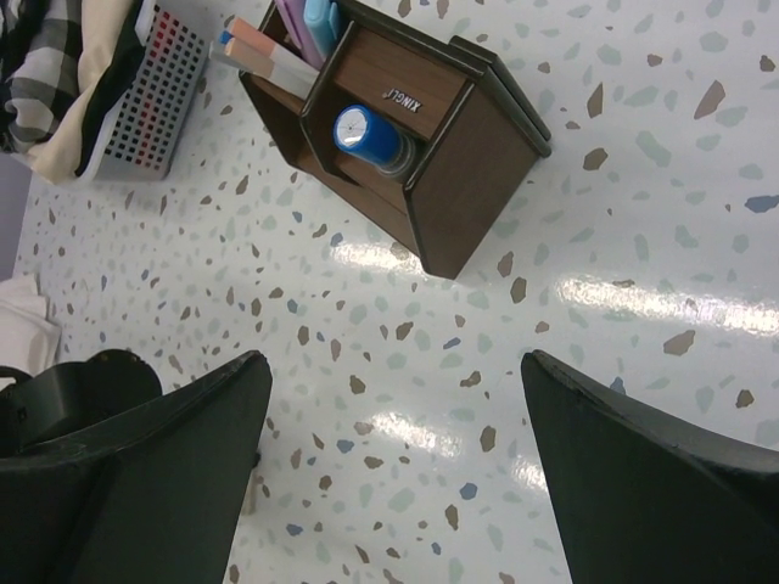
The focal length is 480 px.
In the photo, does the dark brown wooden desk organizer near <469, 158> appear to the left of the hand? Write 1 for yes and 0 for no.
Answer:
0
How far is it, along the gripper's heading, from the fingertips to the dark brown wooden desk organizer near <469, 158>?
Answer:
Still 178 millimeters.
